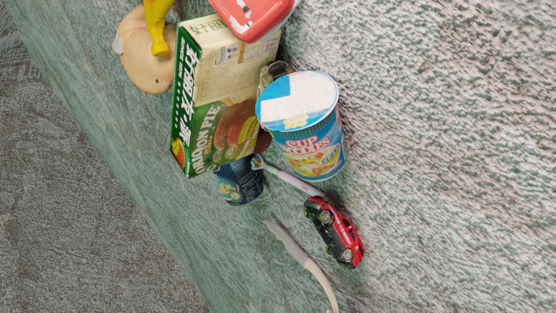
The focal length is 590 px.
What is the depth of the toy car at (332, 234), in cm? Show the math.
Edges: (313, 196), (356, 267)
True size across the view ≈ 12.0 cm
Size in pixels = √((356 - 313)² + (267 - 196)²) = 83 px
Depth = focal length × true size / size in pixels = 590 × 12.0 / 83 = 85.3 cm
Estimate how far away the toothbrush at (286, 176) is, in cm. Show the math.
Edges: (251, 160), (325, 194)
True size across the view ≈ 13.0 cm
Size in pixels = √((325 - 251)² + (194 - 160)²) = 81 px
Depth = focal length × true size / size in pixels = 590 × 13.0 / 81 = 94.7 cm
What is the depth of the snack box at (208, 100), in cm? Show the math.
Edges: (217, 14), (207, 172)
True size across the view ≈ 20.8 cm
Size in pixels = √((217 - 207)² + (172 - 14)²) = 158 px
Depth = focal length × true size / size in pixels = 590 × 20.8 / 158 = 77.7 cm
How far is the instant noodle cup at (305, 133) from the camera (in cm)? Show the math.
Edges: (305, 70), (306, 180)
True size across the view ≈ 13.1 cm
Size in pixels = √((306 - 305)² + (180 - 70)²) = 110 px
Depth = focal length × true size / size in pixels = 590 × 13.1 / 110 = 70.3 cm
